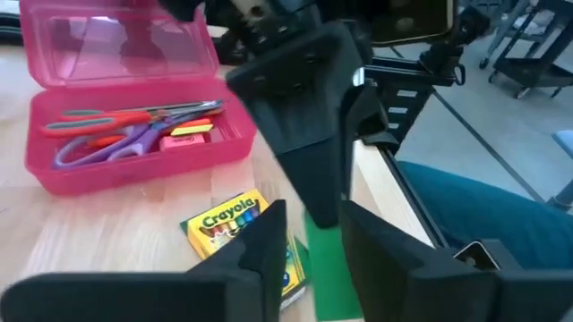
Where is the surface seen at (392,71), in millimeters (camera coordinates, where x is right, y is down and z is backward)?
(212, -189, -590)

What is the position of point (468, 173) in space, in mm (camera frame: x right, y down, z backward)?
(1153, 60, -1843)

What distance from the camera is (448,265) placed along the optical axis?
0.060m

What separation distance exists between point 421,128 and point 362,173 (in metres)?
1.992

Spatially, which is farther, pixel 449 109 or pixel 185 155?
pixel 449 109

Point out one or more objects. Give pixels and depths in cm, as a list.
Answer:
- open pink case (134,134): 31.5 cm

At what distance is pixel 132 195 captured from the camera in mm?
285

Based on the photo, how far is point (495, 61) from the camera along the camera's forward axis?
118.86 inches

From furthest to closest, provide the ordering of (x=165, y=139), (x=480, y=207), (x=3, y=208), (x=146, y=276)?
(x=480, y=207)
(x=165, y=139)
(x=3, y=208)
(x=146, y=276)

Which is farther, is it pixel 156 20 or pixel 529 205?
pixel 529 205

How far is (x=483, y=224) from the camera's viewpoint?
23.15 inches

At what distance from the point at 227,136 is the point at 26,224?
8.44 inches

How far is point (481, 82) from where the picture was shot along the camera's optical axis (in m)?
3.024

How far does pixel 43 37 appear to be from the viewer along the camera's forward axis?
34.2cm

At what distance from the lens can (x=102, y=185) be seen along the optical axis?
0.908 feet

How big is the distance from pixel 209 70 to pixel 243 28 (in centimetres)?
30.5

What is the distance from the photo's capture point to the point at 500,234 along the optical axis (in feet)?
1.903

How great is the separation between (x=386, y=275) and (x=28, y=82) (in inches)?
19.65
